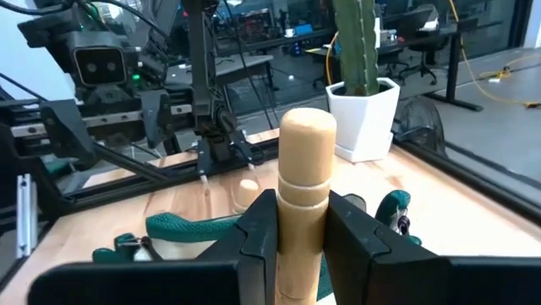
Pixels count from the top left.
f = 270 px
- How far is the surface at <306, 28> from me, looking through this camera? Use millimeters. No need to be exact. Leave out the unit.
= 3547
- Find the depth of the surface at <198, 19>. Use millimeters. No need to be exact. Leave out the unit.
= 500
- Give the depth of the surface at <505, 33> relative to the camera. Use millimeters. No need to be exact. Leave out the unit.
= 4121
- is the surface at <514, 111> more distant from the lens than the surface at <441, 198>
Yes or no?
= Yes
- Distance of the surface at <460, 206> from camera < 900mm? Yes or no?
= Yes
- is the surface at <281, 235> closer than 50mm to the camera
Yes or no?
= No
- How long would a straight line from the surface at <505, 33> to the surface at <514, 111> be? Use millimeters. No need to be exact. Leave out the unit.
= 2536
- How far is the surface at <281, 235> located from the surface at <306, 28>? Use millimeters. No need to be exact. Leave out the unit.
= 3843
